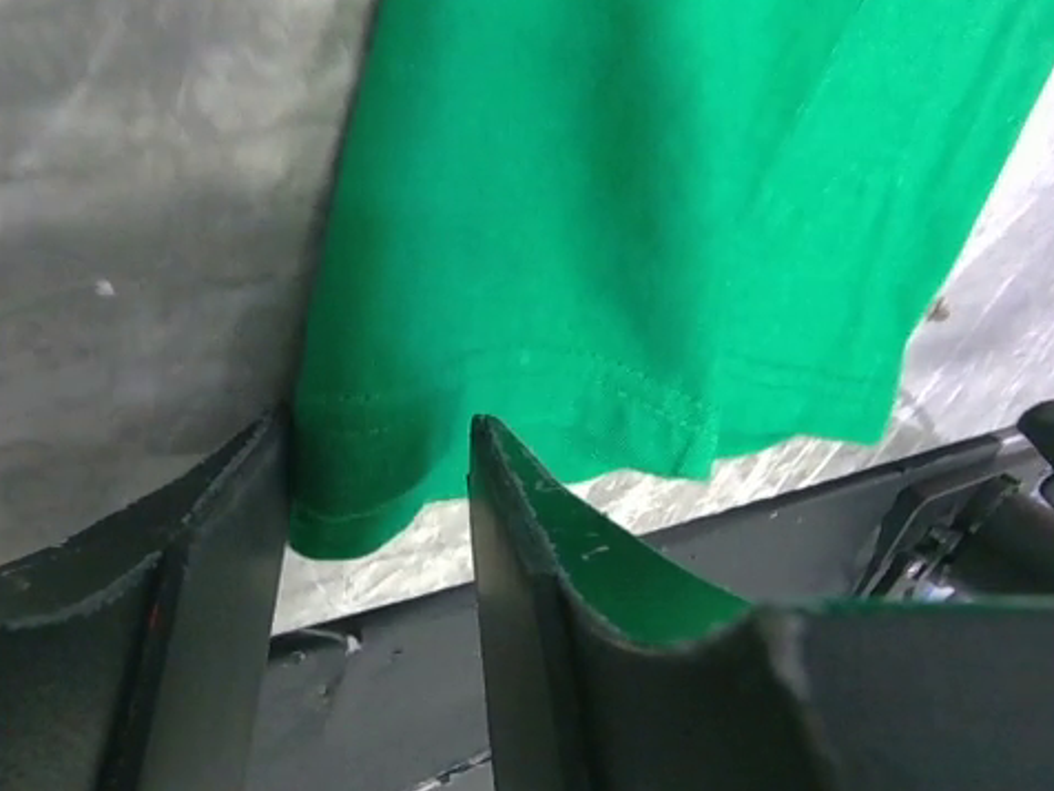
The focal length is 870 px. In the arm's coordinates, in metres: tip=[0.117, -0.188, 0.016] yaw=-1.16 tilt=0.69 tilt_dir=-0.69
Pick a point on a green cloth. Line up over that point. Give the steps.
Green cloth: pixel (716, 45)
Going straight down, the gripper lands at: (376, 429)
Error right in the image ≈ 0.068 m
Error up in the image ≈ 0.056 m
Image right, in the arm's axes = (cos(yaw), sin(yaw)) = (cos(-1.16), sin(-1.16)) = (0.399, -0.917)
Image up, in the arm's axes = (-sin(yaw), cos(yaw)) = (0.917, 0.399)
Move = error right · image right + error up · image up = 0.068 · (0.399, -0.917) + 0.056 · (0.917, 0.399) = (0.078, -0.040) m
New position = tip + move = (0.117, -0.188) + (0.078, -0.040) = (0.195, -0.228) m
Length of the move = √(0.078² + (-0.040)²) = 0.088 m
Lined up already (within 0.02 m)? 0.088 ≥ 0.02, so no
